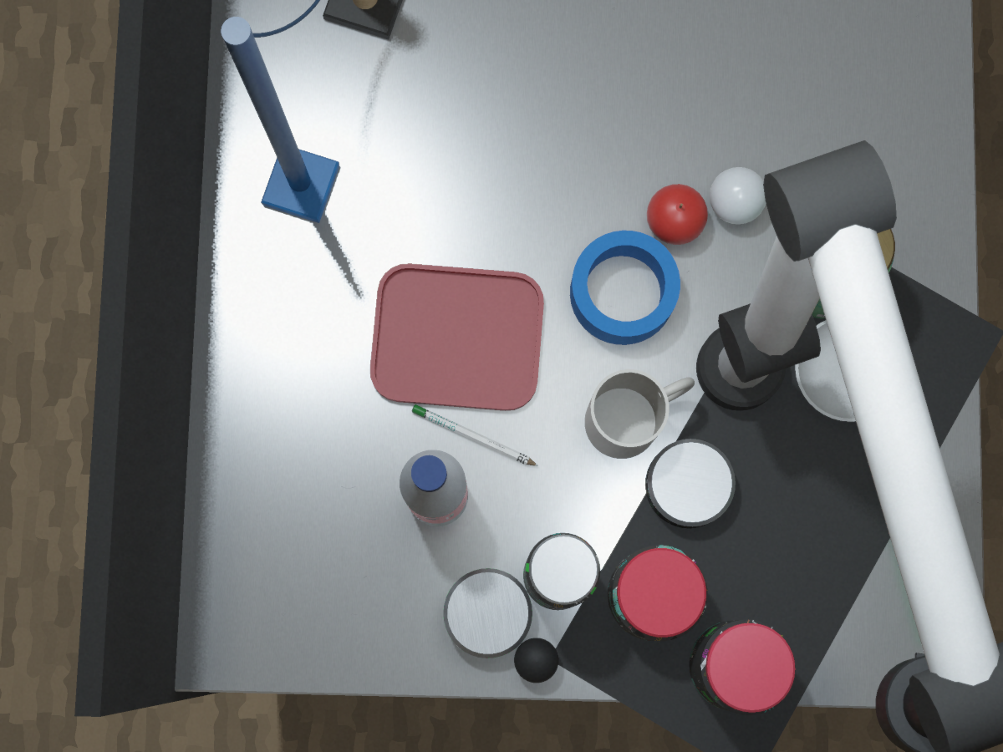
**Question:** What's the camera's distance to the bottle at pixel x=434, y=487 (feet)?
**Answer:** 4.6 feet, roughly.

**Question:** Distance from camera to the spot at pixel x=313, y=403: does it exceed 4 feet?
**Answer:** Yes.

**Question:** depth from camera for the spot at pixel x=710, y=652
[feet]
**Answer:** I'd estimate 4.9 feet.

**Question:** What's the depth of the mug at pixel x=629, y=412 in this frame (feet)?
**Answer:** Close to 5.4 feet.

